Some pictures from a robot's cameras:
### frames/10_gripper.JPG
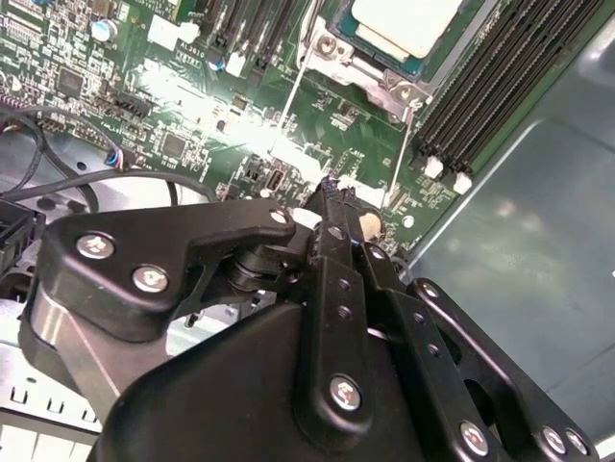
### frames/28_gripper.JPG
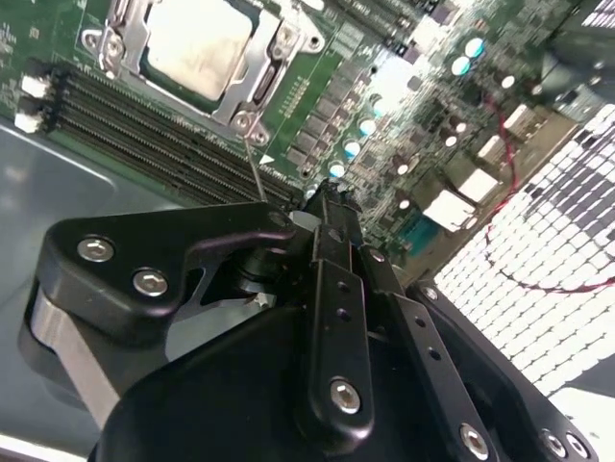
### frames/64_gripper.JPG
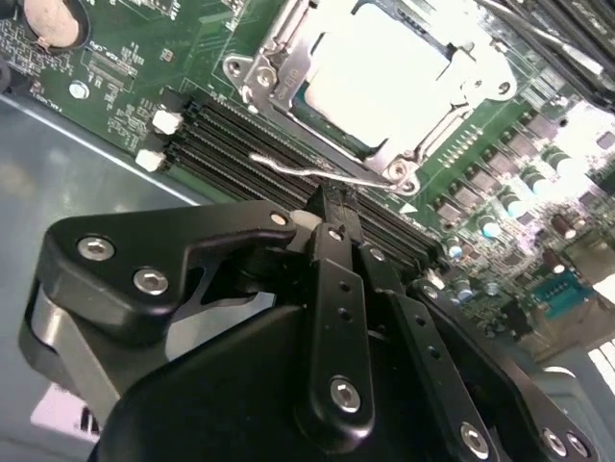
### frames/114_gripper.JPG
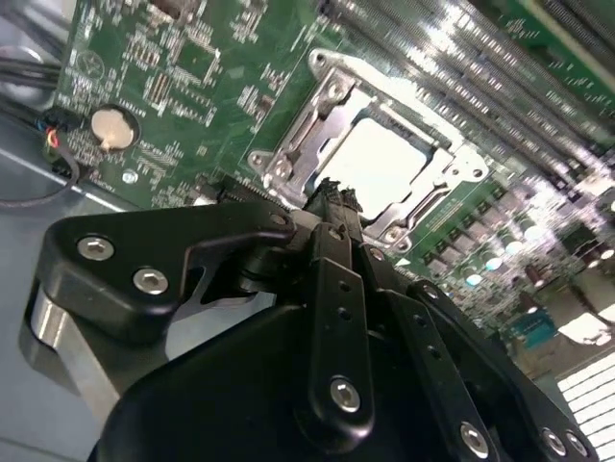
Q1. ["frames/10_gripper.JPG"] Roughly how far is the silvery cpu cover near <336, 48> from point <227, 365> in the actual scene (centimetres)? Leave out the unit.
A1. 16.5

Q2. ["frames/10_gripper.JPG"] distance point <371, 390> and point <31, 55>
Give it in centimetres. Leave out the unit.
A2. 22.4

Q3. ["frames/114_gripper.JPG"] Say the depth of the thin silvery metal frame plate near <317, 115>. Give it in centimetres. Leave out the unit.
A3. 17.1

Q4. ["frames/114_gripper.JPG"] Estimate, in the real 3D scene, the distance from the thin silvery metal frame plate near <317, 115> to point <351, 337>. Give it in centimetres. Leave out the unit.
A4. 11.9

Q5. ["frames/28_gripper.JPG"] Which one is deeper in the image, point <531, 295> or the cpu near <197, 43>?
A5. cpu near <197, 43>

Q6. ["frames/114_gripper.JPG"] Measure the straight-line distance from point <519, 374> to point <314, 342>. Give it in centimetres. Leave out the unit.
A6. 6.0

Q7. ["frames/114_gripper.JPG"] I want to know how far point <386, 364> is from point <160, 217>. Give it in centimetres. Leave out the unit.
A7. 6.1

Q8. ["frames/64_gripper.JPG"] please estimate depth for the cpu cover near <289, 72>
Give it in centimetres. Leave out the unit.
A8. 14.8

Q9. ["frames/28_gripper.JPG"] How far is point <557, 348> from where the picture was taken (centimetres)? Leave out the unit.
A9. 13.1

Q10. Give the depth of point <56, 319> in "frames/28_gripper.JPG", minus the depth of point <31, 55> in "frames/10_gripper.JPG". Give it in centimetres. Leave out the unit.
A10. -11.9

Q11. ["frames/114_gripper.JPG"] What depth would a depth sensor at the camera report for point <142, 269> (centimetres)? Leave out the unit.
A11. 7.2

